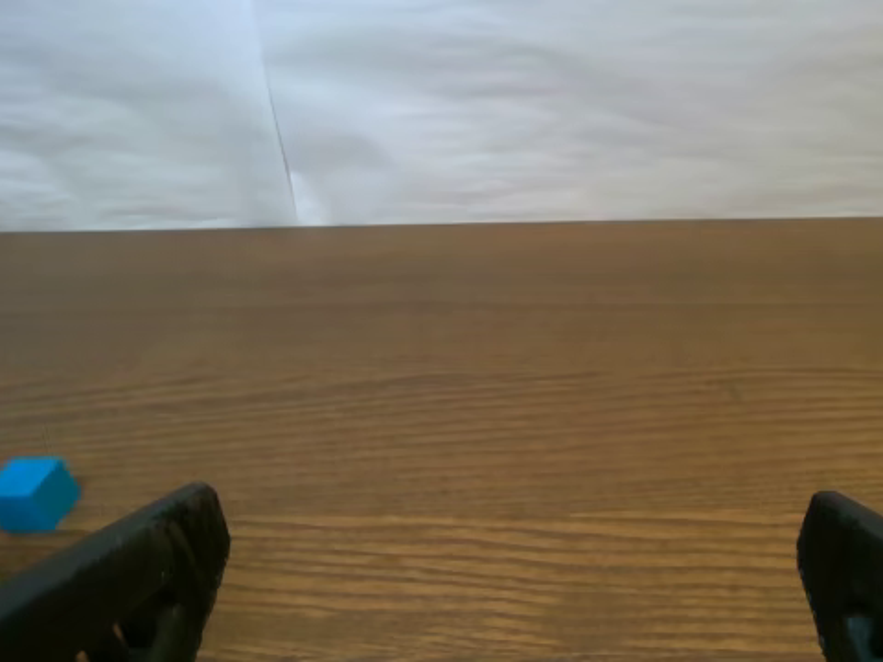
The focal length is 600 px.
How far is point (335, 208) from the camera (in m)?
0.627
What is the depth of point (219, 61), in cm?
54.7
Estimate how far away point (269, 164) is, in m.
0.601
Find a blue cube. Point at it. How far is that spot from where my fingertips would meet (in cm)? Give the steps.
Where the fingertips would meet: at (510, 522), depth ≈ 9.9 cm
Blue cube: at (30, 493), depth ≈ 30.0 cm
Forward = object depth - fingertip depth = 30.0 - 9.9 = 20.1 cm
Right of the fingertips ≈ -24.0 cm
Down from the fingertips ≈ 4.8 cm
Total distance = √(forward² + right² + down²) = √(20.1² + (-24.0)² + 4.8²) = 31.7 cm
